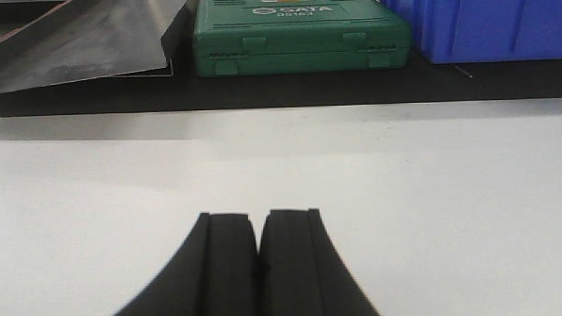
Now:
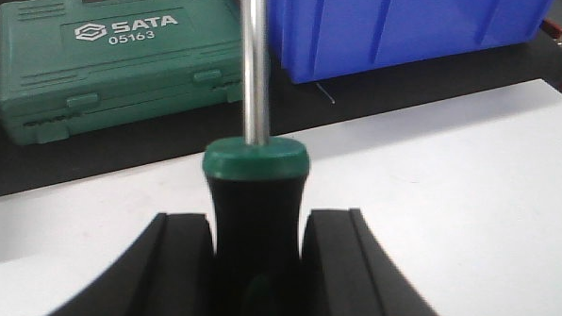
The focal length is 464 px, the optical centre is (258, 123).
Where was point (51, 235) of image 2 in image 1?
[214, 131]
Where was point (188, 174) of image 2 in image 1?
[327, 114]
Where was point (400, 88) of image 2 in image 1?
[542, 78]
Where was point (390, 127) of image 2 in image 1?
[530, 106]
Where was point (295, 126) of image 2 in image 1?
[430, 98]
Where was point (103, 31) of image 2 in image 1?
[273, 11]
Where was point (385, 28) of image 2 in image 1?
[525, 15]
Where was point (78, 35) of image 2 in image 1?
[255, 11]
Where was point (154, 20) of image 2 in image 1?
[313, 8]
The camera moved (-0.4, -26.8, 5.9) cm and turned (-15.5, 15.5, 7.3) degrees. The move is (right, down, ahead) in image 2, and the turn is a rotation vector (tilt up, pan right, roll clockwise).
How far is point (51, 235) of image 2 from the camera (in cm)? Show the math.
In image 1: (214, 131)
Lens distortion: small
Without the rotation = (214, 131) rotated by (15.5, -15.5, -7.3) degrees = (70, 13)
Parallax in y = 13 - 235 = -222 px
Pixels from centre = 13 - 123 = -110 px
Depth = (focal length * move down - pixels from centre * move ahead) / parallax = (464 * (-26.8) - (-110) * 5.9) / (-222) = (-12435.2 - (-649)) / (-222) = -11786.2 / (-222) = 53.1 cm
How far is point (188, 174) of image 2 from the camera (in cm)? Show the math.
In image 1: (327, 114)
Lens distortion: small
Without the rotation = (327, 114) rotated by (15.5, -15.5, -7.3) degrees = (190, -17)
Parallax in y = -17 - 174 = -191 px
Pixels from centre = -17 - 123 = -140 px
Depth = (focal length * move down - pixels from centre * move ahead) / parallax = (464 * (-26.8) - (-140) * 5.9) / (-191) = (-12435.2 - (-826)) / (-191) = -11609.2 / (-191) = 60.8 cm
